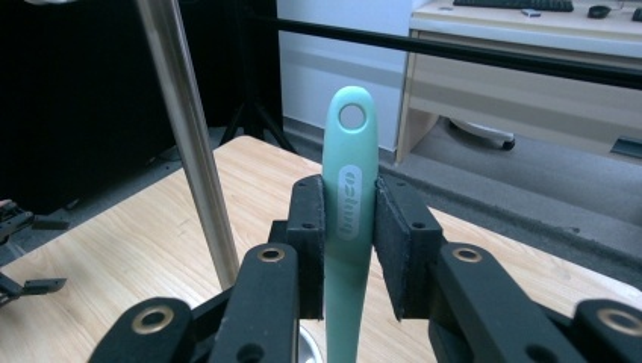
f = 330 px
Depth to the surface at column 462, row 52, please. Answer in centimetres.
99.4cm.

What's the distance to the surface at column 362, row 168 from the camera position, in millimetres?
99mm.

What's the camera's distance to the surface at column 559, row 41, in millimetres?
1069mm.

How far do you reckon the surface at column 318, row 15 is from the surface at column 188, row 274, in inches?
56.6in.

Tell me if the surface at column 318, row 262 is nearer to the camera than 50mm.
No.

